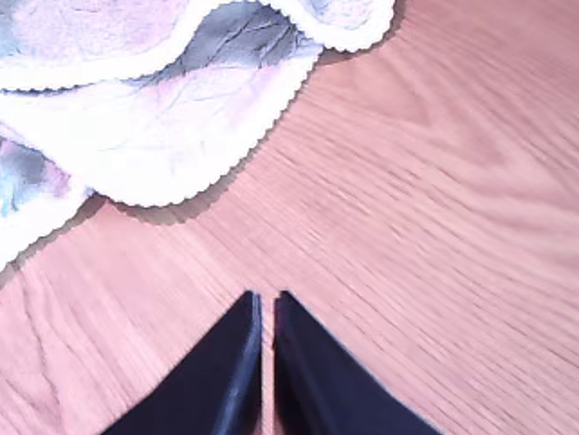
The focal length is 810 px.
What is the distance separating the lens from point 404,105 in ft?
1.12

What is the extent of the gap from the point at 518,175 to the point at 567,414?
0.298 feet

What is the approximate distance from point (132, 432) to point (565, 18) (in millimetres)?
318

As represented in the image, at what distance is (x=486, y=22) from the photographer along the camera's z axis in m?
0.36

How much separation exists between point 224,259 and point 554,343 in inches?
4.67

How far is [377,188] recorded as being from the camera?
31.9cm

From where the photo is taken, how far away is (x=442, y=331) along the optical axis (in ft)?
0.93

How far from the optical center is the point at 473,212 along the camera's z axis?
0.31m

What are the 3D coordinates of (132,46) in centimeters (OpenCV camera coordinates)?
(-7.0, -7.6, 35.6)

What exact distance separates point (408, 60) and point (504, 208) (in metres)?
0.09

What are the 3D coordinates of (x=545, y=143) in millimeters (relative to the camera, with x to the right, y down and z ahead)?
(99, -29, 320)

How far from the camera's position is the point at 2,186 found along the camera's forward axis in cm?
34.1

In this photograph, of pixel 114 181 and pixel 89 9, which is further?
pixel 89 9

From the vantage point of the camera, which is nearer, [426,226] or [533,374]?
[533,374]

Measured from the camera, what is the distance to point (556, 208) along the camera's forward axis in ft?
1.00

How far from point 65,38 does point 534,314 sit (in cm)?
22.6

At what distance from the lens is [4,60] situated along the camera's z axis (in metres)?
0.34

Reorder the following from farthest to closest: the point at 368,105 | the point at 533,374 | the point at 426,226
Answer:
the point at 368,105
the point at 426,226
the point at 533,374

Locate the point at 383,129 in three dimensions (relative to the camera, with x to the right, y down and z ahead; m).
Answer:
(0.039, -0.036, 0.335)

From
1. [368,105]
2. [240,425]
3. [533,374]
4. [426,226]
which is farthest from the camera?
[368,105]

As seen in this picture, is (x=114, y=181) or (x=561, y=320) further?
(x=114, y=181)

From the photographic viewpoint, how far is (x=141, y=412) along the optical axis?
0.09 m

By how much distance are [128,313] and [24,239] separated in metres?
0.06
